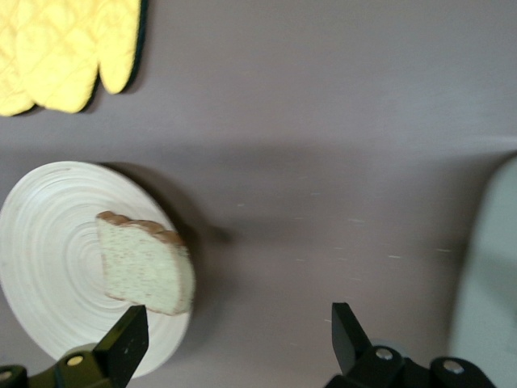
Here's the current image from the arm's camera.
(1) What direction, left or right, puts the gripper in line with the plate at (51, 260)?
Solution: My answer: left.
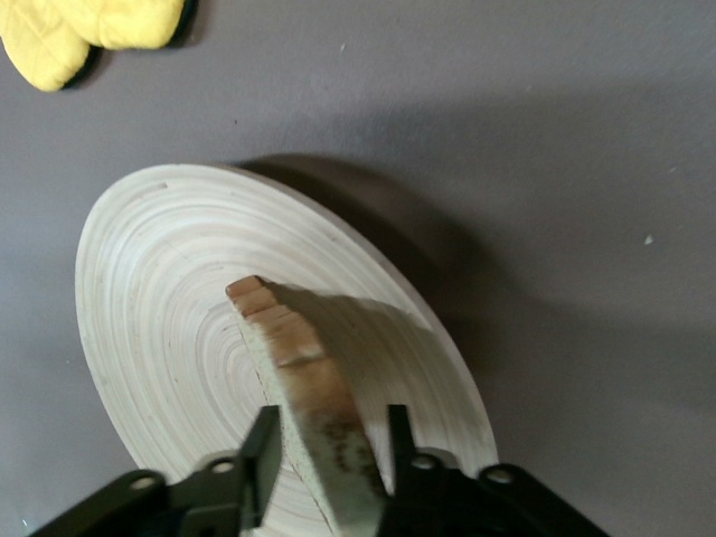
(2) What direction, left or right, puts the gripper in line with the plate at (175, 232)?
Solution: My answer: left.
